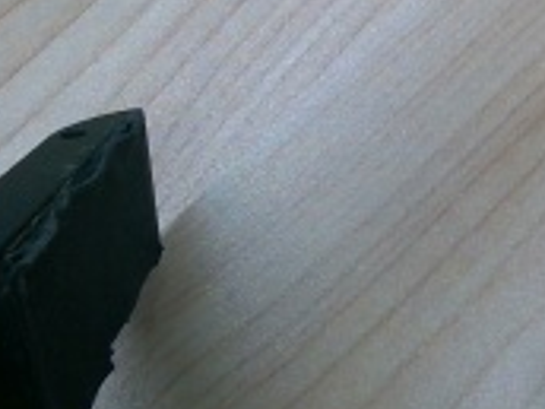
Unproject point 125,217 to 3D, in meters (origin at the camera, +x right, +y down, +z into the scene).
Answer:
(-0.017, 0.001, 0.086)

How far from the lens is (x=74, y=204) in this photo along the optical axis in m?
0.074

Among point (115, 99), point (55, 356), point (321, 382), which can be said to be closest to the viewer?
point (55, 356)

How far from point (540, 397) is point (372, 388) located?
2.3 cm

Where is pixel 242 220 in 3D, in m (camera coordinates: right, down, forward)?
(-0.004, 0.002, 0.106)

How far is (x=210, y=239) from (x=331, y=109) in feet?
0.092

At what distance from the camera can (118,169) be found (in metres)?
0.085

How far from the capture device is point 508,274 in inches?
3.82

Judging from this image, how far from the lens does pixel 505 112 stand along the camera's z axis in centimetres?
10.7

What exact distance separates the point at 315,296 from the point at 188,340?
0.019 meters

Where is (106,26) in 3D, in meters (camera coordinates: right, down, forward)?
(-0.028, -0.031, 0.122)

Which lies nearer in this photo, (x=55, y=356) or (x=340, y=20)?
(x=55, y=356)

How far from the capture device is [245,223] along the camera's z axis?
10.5cm

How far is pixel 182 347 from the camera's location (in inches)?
3.93

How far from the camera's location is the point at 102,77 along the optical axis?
118 mm

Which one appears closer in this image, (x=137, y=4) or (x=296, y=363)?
(x=296, y=363)

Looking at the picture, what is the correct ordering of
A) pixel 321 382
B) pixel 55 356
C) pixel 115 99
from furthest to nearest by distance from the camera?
pixel 115 99 > pixel 321 382 > pixel 55 356

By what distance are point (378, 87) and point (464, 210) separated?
0.025 meters

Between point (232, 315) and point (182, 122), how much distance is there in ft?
0.108

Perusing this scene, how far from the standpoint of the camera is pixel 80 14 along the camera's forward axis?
4.88 inches

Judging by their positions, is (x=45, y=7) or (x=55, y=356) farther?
(x=45, y=7)

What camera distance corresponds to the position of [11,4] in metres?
0.126
